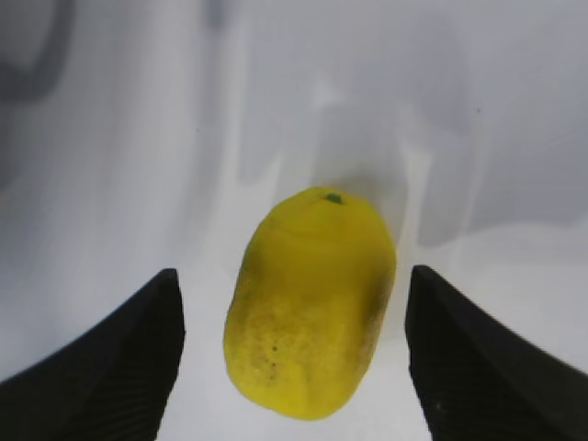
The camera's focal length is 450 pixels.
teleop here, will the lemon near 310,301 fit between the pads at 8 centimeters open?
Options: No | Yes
Yes
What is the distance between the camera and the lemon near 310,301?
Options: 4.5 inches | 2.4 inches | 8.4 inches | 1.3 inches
4.5 inches
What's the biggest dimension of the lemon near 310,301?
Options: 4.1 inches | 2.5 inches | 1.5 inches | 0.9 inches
2.5 inches
